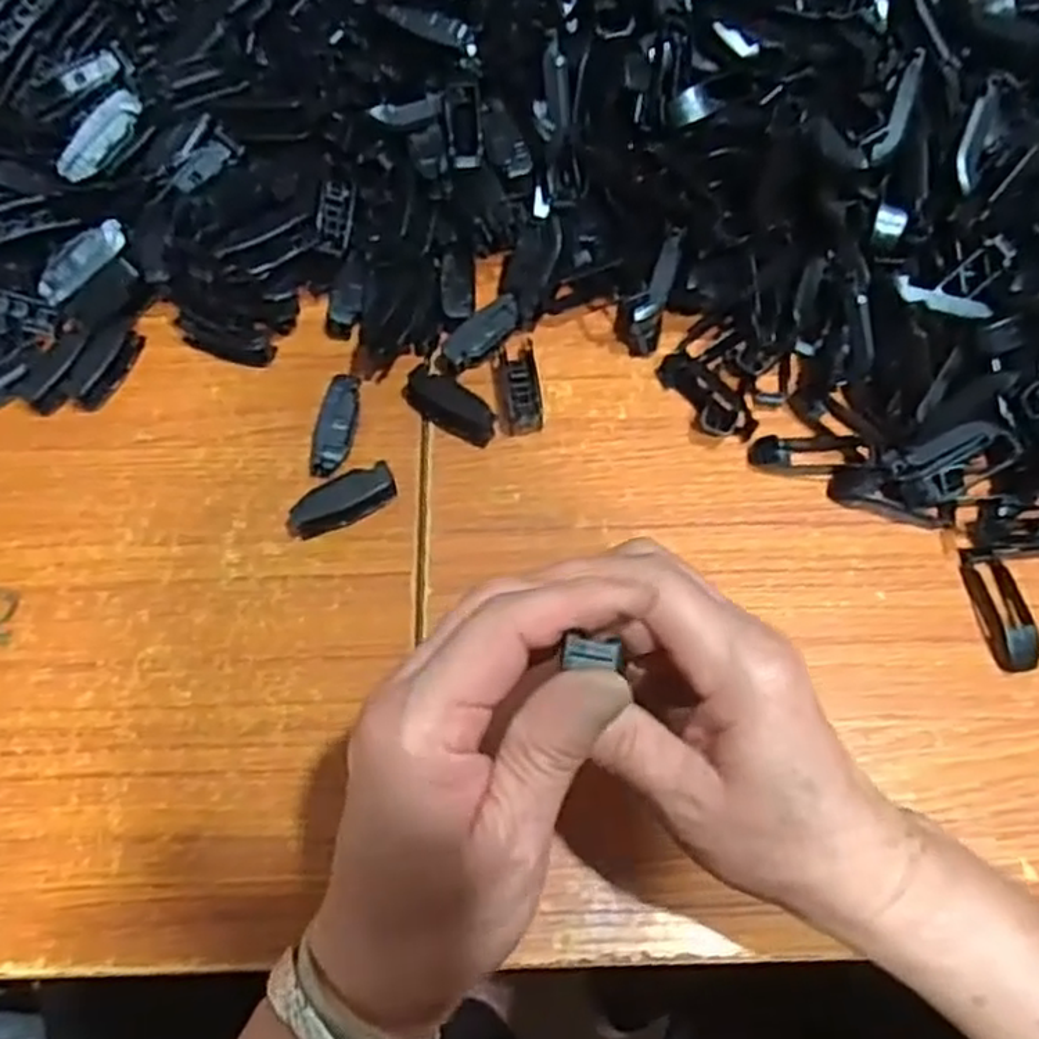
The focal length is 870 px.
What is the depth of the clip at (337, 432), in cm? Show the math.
Edges: (348, 374), (322, 478)
True size ≈ 5.1 cm
Size in the image = √((348 − 322)² + (478 − 374)²) = 107 px
Depth = focal length × true size ÷ size in the image = 870 × 5.1 ÷ 107 = 41.5 cm
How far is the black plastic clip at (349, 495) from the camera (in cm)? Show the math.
Edges: (287, 529), (393, 476)
True size ≈ 5.5 cm
Size in the image = √((393 − 287)² + (529 − 476)²) = 119 px
Depth = focal length × true size ÷ size in the image = 870 × 5.5 ÷ 119 = 40.2 cm
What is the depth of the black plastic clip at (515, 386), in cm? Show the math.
Edges: (521, 339), (537, 432)
True size ≈ 4.7 cm
Size in the image = √((537 − 521)² + (432 − 339)²) = 94 px
Depth = focal length × true size ÷ size in the image = 870 × 4.7 ÷ 94 = 43.5 cm
